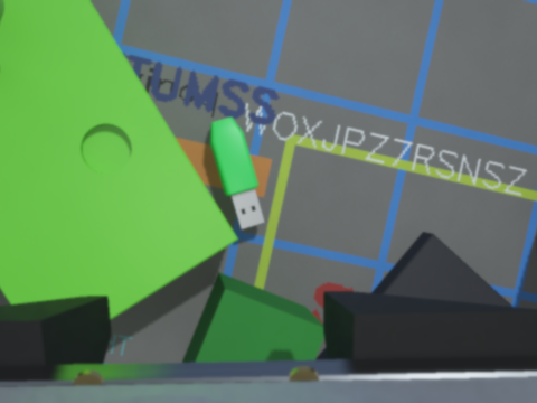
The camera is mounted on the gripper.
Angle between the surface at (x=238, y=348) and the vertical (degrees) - 90 degrees
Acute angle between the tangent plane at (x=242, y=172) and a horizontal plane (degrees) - 0 degrees
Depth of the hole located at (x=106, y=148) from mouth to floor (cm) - 0.3 centimetres
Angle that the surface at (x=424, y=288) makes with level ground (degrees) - 0 degrees
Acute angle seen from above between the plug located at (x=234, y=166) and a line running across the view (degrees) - 74 degrees
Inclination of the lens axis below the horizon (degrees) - 82 degrees
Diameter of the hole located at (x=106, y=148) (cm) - 1.5 centimetres
